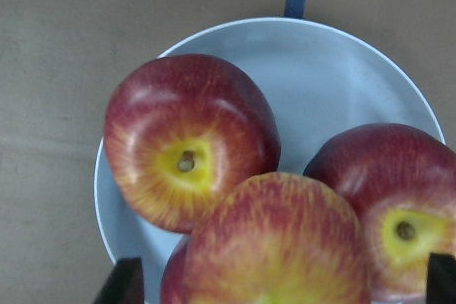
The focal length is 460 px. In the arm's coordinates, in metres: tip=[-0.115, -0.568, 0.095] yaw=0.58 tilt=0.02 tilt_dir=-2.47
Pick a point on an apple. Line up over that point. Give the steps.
Apple: pixel (191, 129)
Going straight down, the gripper lands at: (282, 267)
Error right in the image ~ -0.034 m
Error up in the image ~ 0.045 m
Image right, in the arm's axes = (cos(yaw), sin(yaw)) = (cos(0.58), sin(0.58)) = (0.836, 0.548)
Image up, in the arm's axes = (-sin(yaw), cos(yaw)) = (-0.548, 0.836)
Move = error right * image right + error up * image up = -0.034 * (0.836, 0.548) + 0.045 * (-0.548, 0.836) = (-0.053, 0.019) m
Target = tip + move = (-0.115, -0.568) + (-0.053, 0.019) = (-0.168, -0.549) m
Distance to move = sqrt((-0.053)**2 + 0.019**2) = 0.056 m
Lined up before the move (within 0.02 m)? 0.056 >= 0.02, so no
